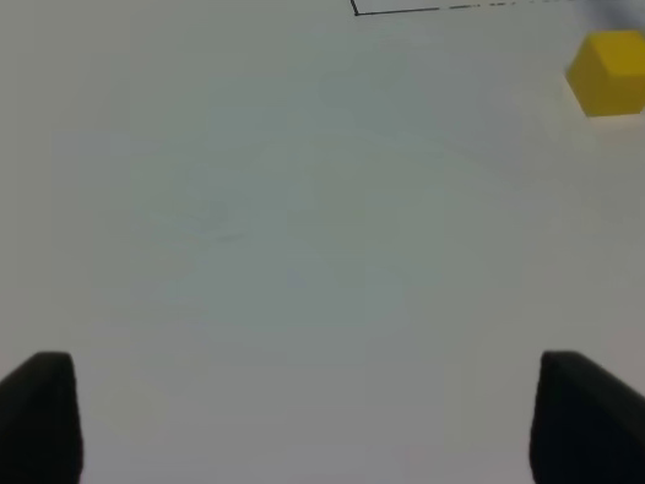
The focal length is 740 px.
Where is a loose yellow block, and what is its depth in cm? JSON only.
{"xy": [613, 74], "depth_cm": 45.0}
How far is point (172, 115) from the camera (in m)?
0.45
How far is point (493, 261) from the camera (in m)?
0.40
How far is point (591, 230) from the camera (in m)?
0.42
